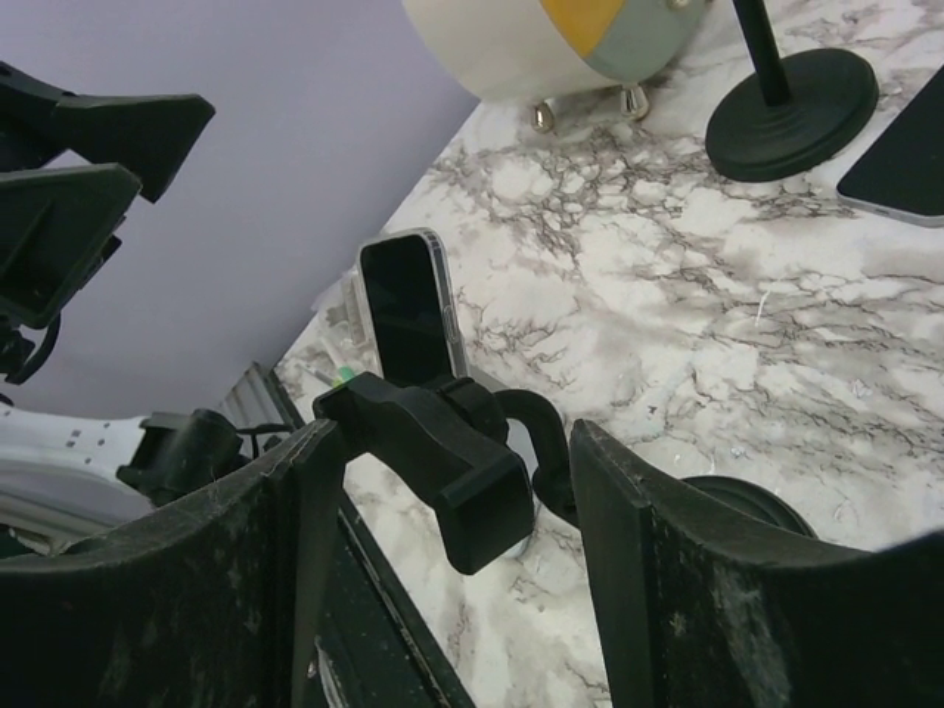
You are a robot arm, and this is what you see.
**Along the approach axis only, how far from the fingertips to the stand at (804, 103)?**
The stand at (804, 103) is 30.3 centimetres ahead.

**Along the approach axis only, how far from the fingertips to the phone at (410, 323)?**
The phone at (410, 323) is 16.2 centimetres ahead.

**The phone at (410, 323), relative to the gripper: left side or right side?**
From what I can see, left.

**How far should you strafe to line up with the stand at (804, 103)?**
23.2 centimetres to the right, more or less.

